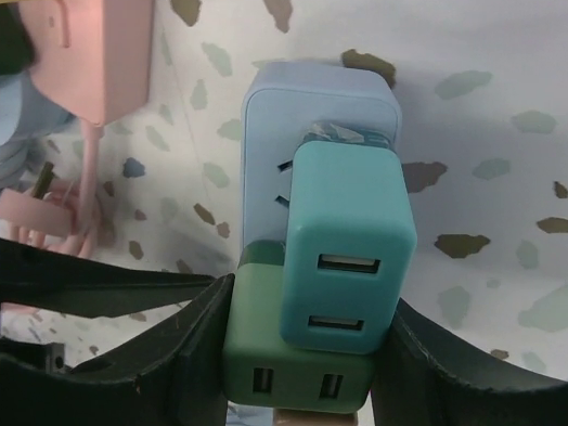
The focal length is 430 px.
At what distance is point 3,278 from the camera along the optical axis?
0.165m

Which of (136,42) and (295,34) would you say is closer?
(295,34)

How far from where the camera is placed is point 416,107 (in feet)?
0.455

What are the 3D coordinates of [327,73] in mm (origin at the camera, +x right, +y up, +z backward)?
(13, 40, -125)

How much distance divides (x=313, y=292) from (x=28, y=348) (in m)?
0.182

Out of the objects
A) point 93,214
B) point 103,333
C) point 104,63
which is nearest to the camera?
point 104,63

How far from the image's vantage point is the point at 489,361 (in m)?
0.072

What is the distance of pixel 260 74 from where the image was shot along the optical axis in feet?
0.411

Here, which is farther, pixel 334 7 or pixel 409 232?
pixel 334 7

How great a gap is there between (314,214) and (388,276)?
2.1 centimetres

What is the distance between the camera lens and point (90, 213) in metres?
0.239

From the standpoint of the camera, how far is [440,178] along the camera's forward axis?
0.145m

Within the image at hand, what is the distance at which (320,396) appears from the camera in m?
0.114

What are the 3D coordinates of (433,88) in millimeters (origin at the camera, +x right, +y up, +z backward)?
(47, 39, -133)

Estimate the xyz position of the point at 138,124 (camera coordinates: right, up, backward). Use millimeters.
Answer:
(-70, 43, -212)

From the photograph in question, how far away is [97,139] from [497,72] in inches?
6.86

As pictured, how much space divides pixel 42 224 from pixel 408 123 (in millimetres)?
189

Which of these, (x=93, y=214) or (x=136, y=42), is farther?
(x=93, y=214)

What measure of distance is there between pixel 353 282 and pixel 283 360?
0.031 metres

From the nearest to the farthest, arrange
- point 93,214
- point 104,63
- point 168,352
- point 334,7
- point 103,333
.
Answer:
point 168,352 < point 334,7 < point 104,63 < point 93,214 < point 103,333

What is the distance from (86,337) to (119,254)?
14.9 cm

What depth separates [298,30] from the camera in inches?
5.80

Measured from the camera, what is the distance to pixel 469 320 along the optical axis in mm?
166
